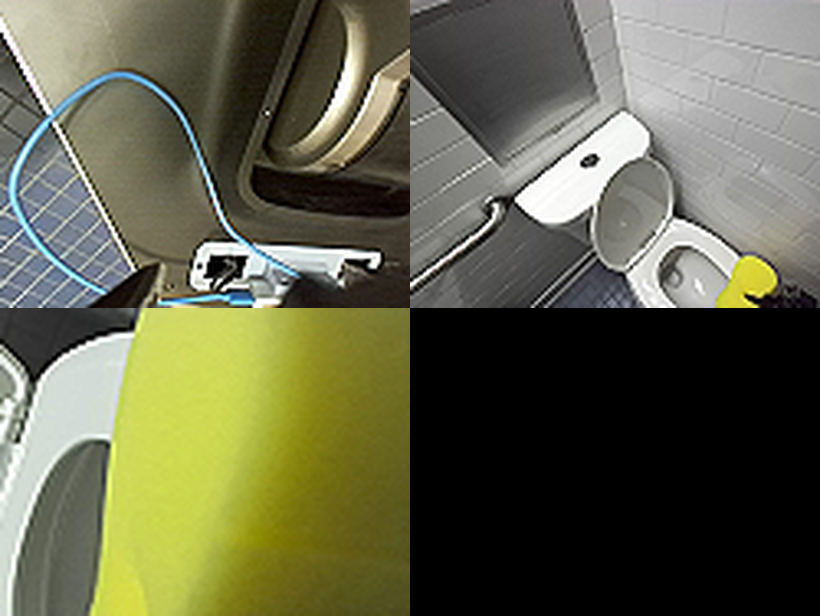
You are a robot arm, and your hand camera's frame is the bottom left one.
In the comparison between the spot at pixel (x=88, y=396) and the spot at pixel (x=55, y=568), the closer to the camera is the spot at pixel (x=88, y=396).
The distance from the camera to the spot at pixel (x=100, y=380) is 29.9 centimeters.
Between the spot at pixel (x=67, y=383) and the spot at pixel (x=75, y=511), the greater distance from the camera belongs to the spot at pixel (x=75, y=511).
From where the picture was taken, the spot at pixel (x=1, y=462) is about 37.3 centimeters away.
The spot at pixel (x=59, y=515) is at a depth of 39.3 centimeters.
